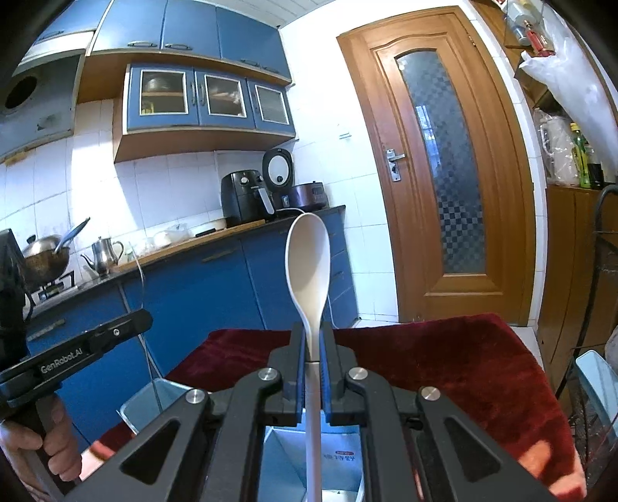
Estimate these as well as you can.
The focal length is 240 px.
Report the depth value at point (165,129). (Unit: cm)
Approx. 74.7 centimeters

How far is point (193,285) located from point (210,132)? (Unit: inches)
Approx. 31.0 inches

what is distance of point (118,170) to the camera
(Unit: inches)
Approx. 32.1 inches

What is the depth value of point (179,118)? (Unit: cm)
Approx. 78.2 centimeters

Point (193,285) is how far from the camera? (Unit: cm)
Approx. 69.9 centimeters

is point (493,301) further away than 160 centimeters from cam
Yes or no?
No

